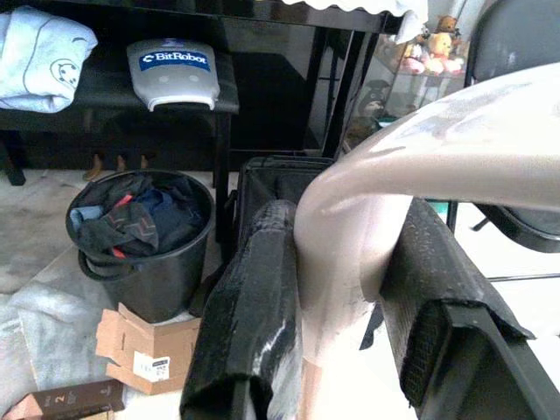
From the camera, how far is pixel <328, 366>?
4.0 in
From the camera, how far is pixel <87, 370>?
28.9 in
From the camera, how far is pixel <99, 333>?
25.8 in
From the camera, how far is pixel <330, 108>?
47.2 in
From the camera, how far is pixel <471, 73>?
28.8 in
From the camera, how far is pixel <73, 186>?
43.5 in
